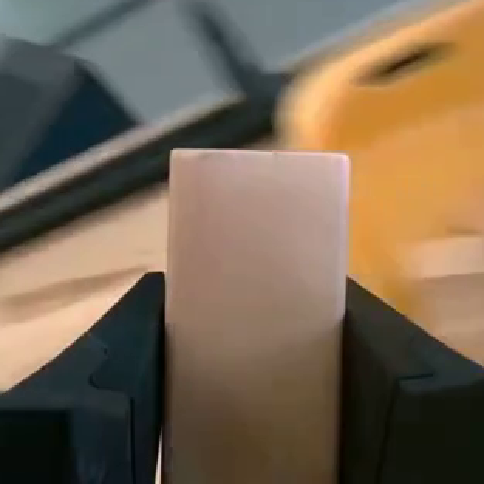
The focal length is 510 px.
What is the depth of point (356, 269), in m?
0.194
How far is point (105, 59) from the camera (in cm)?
176.7
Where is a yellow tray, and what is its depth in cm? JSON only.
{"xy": [483, 112], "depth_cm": 20.2}
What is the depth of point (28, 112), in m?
0.839
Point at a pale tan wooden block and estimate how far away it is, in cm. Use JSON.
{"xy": [259, 268], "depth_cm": 8.2}
